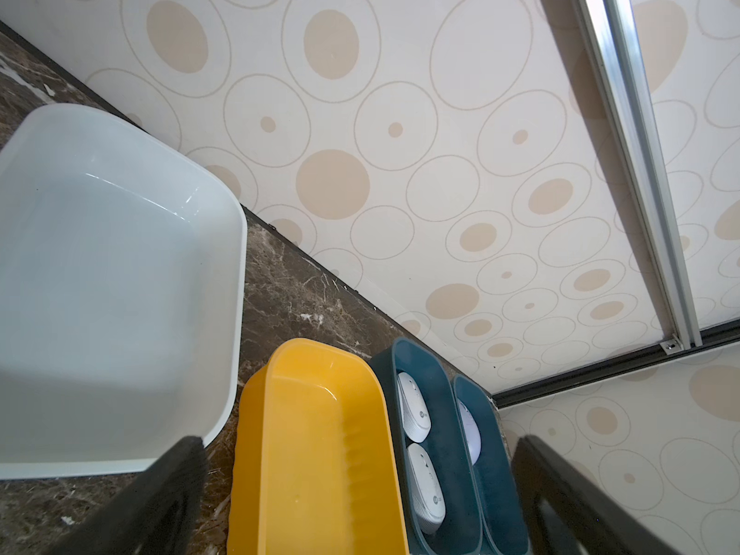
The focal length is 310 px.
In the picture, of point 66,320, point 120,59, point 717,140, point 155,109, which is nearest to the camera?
point 66,320

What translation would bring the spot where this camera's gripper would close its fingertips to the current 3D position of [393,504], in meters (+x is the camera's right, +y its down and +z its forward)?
(0.027, 0.160, 0.213)

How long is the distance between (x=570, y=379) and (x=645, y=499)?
0.243 meters

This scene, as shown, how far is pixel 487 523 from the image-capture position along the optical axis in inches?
21.00

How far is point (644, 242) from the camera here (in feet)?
1.725

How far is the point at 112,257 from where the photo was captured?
0.260 meters

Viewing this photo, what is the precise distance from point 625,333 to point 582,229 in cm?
35.2

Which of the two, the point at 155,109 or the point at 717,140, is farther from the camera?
the point at 717,140

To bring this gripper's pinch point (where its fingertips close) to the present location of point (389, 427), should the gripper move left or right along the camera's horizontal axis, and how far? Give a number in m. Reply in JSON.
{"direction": "right", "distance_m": 0.025}

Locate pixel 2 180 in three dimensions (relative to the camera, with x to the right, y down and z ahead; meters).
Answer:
(-0.218, -0.054, 0.174)

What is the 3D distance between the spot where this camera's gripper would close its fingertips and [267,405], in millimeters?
175

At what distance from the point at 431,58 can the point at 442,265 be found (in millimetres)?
305

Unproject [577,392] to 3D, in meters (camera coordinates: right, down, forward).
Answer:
(0.520, 0.272, 0.805)

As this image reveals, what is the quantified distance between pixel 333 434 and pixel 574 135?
1.492 feet

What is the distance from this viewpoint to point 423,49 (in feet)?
1.095

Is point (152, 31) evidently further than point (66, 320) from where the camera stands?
Yes

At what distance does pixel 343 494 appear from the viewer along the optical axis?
0.334 metres

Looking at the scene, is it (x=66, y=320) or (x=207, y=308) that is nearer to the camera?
(x=66, y=320)

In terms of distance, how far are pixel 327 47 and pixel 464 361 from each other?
2.251 feet

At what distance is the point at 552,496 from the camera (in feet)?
0.256

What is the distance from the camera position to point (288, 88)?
0.353m

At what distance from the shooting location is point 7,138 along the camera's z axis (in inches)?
9.40

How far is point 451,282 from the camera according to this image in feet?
1.937

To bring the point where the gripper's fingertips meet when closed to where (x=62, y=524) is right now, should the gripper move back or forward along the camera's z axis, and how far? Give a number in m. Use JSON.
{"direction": "forward", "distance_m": 0.082}

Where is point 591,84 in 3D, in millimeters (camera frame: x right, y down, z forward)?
(249, -204, 362)

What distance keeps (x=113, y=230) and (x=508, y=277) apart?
0.578m

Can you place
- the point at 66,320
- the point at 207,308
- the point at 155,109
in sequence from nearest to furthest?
1. the point at 66,320
2. the point at 207,308
3. the point at 155,109
